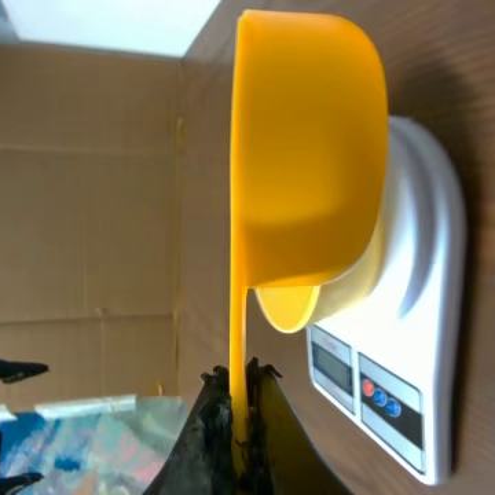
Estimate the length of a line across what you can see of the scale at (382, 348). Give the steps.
Physical size ≈ 21.8 cm
Opposite edges: (375, 442), (398, 117)
Size in pixels = √((398 - 375)² + (442 - 117)²) = 326 px
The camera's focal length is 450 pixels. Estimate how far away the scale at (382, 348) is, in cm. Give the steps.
Depth = focal length × physical size / size in pixels = 450 × 21.8 / 326 = 30.1 cm
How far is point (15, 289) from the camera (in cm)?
99.0
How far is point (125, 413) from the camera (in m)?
1.10
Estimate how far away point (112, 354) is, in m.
1.07
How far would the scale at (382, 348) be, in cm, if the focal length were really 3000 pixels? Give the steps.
Depth = focal length × physical size / size in pixels = 3000 × 21.8 / 326 = 200.6 cm
